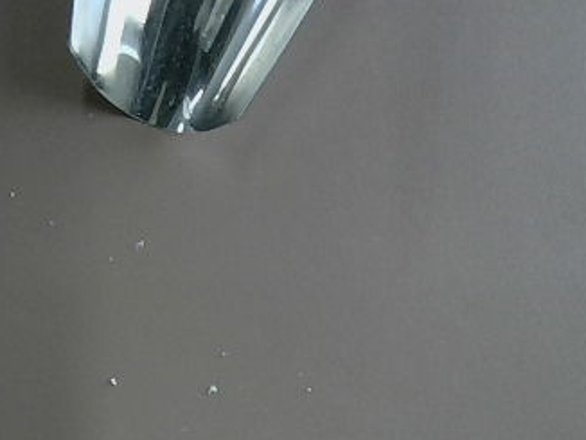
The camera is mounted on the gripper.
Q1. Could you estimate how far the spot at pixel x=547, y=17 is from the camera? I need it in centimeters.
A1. ~33.7 cm

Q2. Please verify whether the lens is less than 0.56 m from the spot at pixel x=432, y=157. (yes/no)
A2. yes

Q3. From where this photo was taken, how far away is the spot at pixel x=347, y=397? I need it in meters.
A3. ~0.329 m

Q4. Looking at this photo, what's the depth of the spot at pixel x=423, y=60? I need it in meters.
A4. ~0.333 m

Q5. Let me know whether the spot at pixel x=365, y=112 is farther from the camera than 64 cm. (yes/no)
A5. no

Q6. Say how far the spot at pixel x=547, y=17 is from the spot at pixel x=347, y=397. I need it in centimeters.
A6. ~16.9 cm

